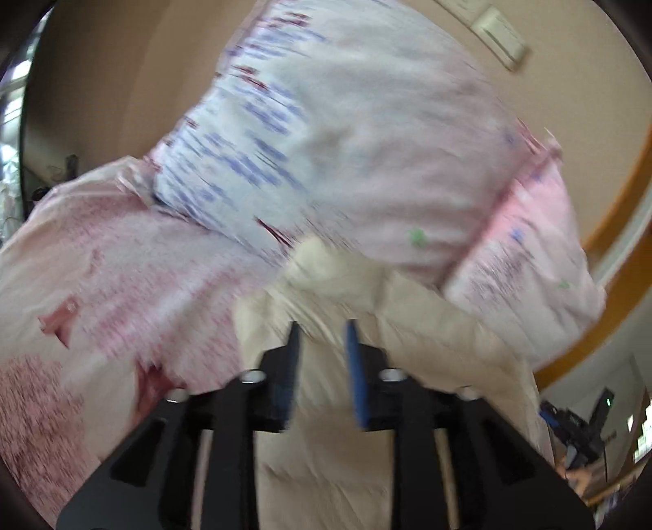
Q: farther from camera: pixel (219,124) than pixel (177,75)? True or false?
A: false
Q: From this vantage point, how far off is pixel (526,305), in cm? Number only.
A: 32.8
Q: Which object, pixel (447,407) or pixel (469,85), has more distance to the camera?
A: pixel (469,85)
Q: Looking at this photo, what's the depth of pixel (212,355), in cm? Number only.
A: 18.0
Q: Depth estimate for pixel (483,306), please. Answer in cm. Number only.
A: 34.8
